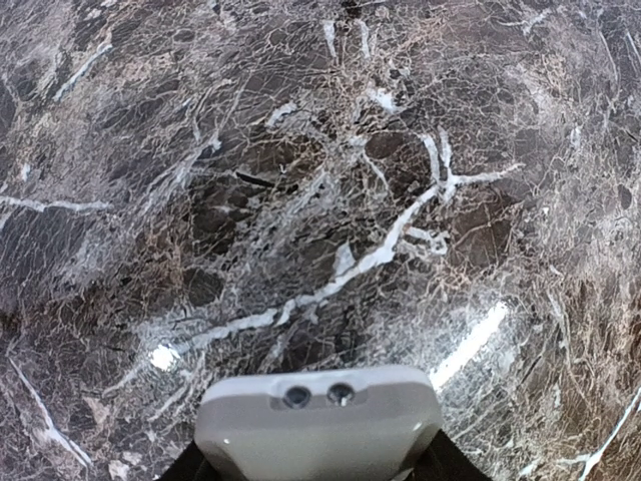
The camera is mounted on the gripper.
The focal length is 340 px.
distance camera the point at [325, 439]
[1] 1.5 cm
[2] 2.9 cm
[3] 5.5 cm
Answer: 3
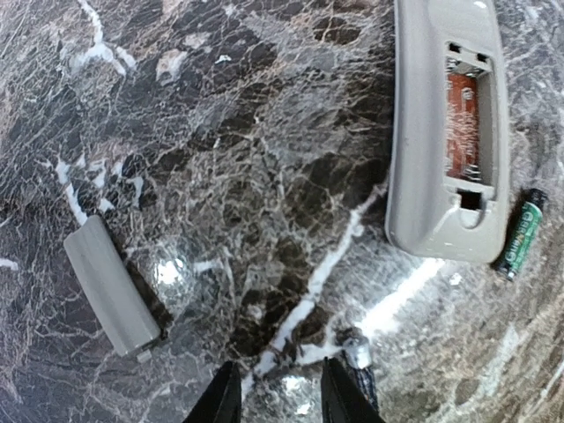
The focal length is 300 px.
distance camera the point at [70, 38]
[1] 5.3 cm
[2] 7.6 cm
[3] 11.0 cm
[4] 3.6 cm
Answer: 3
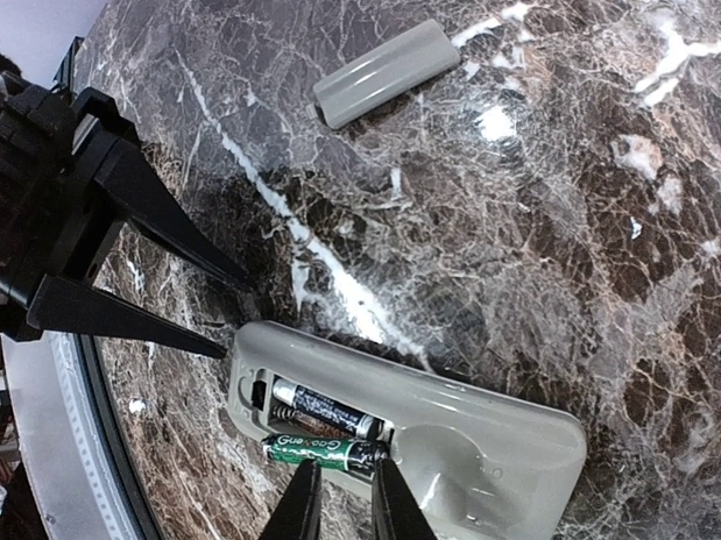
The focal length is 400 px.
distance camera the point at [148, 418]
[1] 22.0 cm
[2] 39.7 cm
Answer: 1
